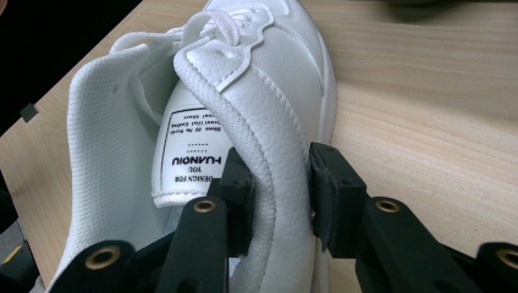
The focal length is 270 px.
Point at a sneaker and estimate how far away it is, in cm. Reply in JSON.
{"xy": [240, 106], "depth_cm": 8.4}
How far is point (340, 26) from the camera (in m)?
0.222
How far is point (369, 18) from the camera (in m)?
0.214
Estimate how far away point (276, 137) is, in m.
0.085
